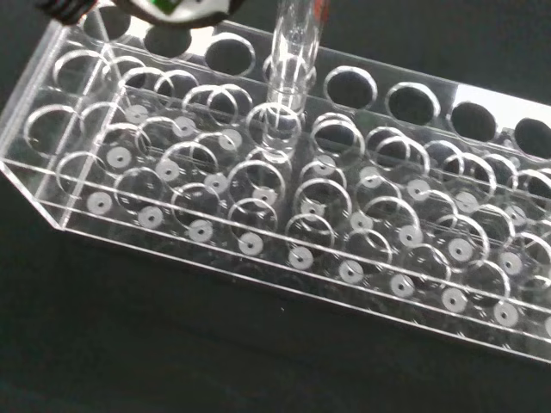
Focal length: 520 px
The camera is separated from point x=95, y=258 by 23.8 cm.
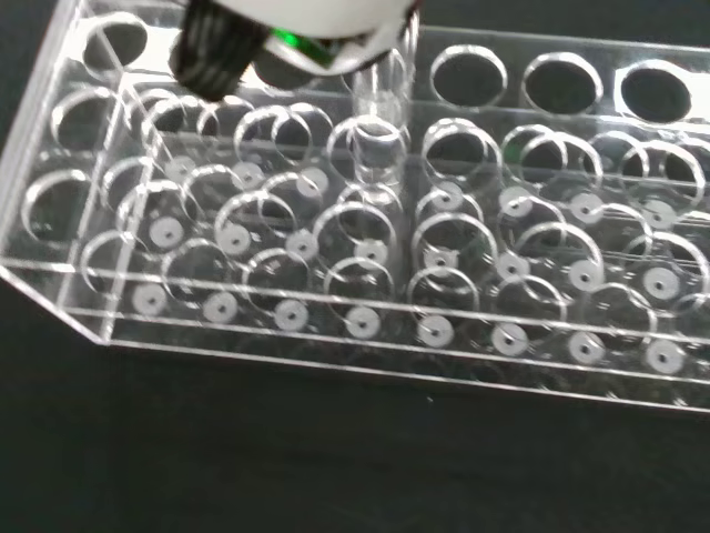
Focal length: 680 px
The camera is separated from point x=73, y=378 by 22.3 cm.
